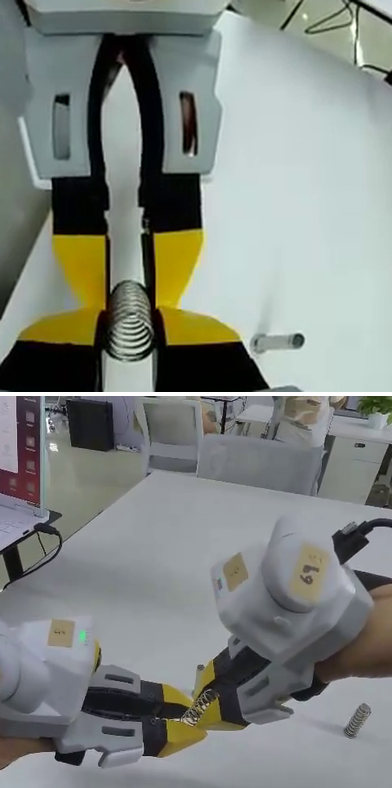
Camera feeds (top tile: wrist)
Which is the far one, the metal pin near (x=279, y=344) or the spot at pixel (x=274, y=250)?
Of the metal pin near (x=279, y=344) and the spot at pixel (x=274, y=250), the camera is farther from the spot at pixel (x=274, y=250).
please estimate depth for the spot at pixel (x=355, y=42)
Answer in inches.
From the viewpoint of this photo, the spot at pixel (x=355, y=42) is 76.0 inches away.
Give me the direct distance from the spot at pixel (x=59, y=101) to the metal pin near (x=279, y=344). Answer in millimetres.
A straight line from the spot at pixel (x=59, y=101) to the metal pin near (x=279, y=344) would be 208 millimetres long.
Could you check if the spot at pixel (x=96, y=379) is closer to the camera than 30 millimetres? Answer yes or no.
no
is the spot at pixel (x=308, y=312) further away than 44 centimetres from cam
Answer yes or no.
no
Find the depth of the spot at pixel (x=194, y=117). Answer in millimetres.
Measured from the camera, the spot at pixel (x=194, y=117) is 135 millimetres away.
